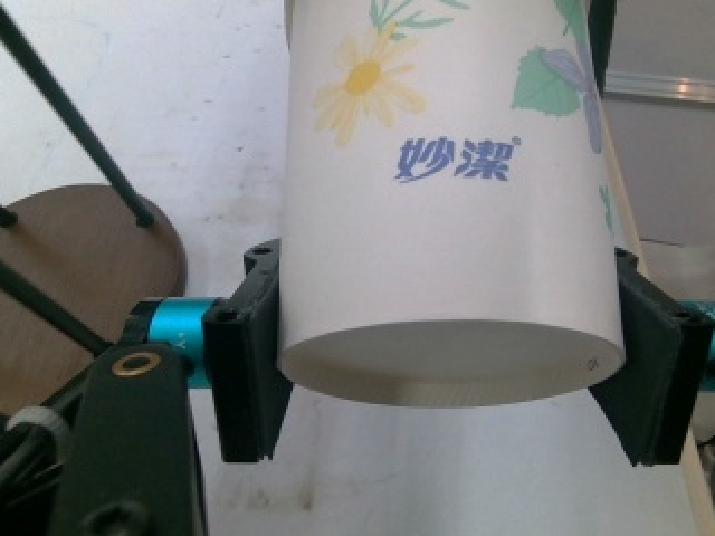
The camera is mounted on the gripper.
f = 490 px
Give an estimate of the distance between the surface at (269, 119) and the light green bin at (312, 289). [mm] Light green bin not visible.
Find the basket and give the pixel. Not found.
